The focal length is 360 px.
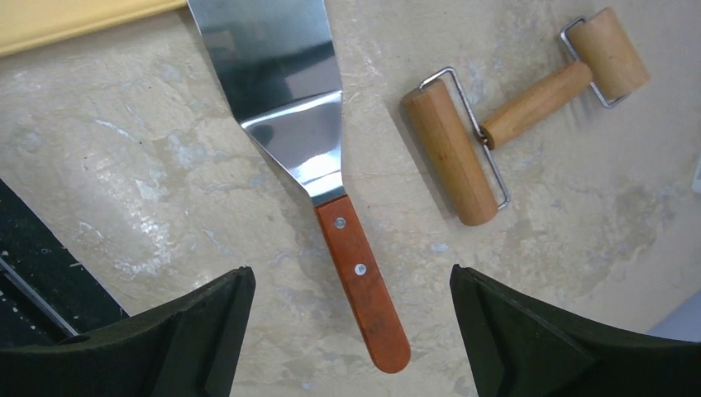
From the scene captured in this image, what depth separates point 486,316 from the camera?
0.109 metres

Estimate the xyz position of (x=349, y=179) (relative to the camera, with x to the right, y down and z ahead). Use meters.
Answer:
(-0.006, -0.017, 0.250)

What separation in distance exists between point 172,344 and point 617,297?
43.2 cm

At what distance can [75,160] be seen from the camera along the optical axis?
0.650 ft

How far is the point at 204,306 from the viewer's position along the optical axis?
9.8 cm

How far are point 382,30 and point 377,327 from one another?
0.189 meters

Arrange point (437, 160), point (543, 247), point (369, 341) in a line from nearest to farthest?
point (369, 341)
point (437, 160)
point (543, 247)

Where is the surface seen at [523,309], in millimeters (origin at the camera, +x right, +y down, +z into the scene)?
(43, 27, 91)

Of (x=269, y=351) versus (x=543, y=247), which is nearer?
(x=269, y=351)

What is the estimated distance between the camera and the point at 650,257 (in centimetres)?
37.2

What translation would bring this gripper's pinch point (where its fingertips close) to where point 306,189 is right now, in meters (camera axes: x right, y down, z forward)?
(-0.031, -0.035, 0.083)

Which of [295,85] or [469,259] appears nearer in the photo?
[295,85]

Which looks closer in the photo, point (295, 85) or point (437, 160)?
point (295, 85)

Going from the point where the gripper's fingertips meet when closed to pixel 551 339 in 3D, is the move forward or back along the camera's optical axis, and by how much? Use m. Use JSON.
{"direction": "back", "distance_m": 0.075}

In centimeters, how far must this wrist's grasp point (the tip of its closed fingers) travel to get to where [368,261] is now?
6.9

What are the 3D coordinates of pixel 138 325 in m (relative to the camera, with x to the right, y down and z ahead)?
(-0.050, 0.028, 0.081)

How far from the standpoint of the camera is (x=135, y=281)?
0.222m

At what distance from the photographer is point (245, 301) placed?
0.136 metres

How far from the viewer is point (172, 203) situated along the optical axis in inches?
8.60

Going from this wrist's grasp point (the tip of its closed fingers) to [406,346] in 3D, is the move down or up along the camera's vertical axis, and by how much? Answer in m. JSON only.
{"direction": "down", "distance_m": 0.064}

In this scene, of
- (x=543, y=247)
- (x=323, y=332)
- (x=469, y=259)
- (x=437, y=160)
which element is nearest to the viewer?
(x=437, y=160)

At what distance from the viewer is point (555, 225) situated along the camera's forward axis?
1.049 ft

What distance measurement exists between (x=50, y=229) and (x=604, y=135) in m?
0.416

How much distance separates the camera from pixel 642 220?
35.5cm

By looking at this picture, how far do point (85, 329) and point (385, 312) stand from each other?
0.610ft

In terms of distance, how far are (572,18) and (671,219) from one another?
0.245 m

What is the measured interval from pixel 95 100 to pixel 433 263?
0.815 ft
